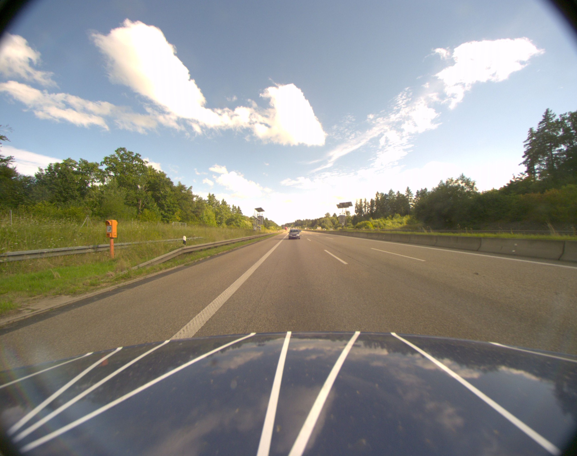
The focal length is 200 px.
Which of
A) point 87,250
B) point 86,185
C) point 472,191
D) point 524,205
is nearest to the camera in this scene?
point 87,250

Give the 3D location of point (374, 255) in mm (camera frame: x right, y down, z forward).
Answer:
(5047, 1477, 12109)

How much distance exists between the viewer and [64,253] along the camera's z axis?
828 centimetres

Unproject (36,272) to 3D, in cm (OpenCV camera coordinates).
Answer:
(-865, 145, 693)

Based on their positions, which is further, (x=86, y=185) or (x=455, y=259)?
(x=86, y=185)

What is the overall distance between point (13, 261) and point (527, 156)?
11549cm

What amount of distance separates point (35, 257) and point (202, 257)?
615cm

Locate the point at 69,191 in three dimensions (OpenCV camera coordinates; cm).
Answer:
(-3650, -643, 3364)

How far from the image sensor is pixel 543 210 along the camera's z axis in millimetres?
27457

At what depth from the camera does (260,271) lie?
825cm

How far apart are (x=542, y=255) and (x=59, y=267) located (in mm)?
19491

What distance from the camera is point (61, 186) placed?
3272 centimetres

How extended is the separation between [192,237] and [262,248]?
6800 mm

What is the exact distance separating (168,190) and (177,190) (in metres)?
5.82

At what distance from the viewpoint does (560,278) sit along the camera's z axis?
6100 mm

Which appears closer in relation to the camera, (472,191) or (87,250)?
(87,250)

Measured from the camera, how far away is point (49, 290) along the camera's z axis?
5.34 meters

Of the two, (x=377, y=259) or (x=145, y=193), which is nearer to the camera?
(x=377, y=259)

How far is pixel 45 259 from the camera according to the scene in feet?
24.6

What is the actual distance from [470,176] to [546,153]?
43.4 meters

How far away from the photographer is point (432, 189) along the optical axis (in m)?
44.2

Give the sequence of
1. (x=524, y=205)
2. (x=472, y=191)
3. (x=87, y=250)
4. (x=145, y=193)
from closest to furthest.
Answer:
1. (x=87, y=250)
2. (x=524, y=205)
3. (x=472, y=191)
4. (x=145, y=193)

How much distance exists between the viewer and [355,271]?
25.5ft
